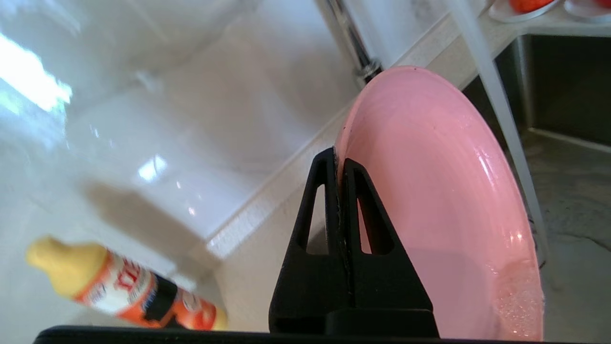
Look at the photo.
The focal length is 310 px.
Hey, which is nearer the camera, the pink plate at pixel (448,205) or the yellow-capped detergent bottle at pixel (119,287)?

the pink plate

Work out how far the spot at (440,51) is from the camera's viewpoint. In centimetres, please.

about 55.7 cm

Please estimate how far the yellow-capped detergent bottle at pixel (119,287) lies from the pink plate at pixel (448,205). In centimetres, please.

about 32.6 cm

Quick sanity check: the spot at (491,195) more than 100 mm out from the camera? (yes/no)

yes

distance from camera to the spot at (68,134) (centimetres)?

about 37.1 cm

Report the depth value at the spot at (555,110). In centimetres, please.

about 55.0 cm

